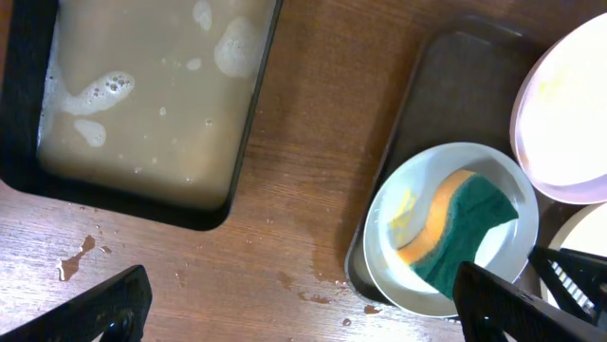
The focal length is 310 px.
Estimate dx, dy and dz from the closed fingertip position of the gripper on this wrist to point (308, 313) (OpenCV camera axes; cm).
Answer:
(0.6, 12.0, 24.0)

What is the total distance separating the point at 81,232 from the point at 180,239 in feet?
0.308

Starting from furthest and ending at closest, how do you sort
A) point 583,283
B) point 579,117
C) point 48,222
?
point 579,117
point 48,222
point 583,283

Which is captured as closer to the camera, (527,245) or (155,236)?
(155,236)

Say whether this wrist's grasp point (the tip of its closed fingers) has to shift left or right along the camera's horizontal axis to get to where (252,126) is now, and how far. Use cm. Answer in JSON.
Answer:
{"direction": "left", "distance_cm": 4.8}

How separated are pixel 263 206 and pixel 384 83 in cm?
17.0

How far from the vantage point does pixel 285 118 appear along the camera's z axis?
0.296 meters

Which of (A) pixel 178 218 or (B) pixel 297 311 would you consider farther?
(B) pixel 297 311

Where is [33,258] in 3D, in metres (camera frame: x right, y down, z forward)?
(-0.262, 0.084, 0.295)

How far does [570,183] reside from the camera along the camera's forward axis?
334mm

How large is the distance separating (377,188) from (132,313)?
0.263m

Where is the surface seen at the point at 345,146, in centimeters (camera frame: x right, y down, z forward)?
(4.1, -2.5, 30.7)

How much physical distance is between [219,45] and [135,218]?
0.183m

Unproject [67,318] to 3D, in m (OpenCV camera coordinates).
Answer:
(-0.049, 0.030, 0.063)

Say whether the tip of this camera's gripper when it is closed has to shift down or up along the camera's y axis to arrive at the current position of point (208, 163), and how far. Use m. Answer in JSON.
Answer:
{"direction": "up", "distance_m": 0.041}

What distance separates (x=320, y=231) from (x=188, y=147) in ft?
0.504

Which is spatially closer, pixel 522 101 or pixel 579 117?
pixel 522 101

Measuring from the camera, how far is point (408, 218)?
0.324 meters

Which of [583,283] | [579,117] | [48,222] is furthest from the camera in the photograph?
[579,117]

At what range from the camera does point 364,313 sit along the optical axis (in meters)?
0.342

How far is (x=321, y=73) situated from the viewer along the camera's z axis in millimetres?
293

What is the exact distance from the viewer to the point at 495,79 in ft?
1.014

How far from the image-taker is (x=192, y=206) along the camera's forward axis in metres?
0.297

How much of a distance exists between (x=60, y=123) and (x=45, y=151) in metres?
0.029

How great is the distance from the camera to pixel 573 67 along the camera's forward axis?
0.301 m

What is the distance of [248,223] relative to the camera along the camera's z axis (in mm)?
311

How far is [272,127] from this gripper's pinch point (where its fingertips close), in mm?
217
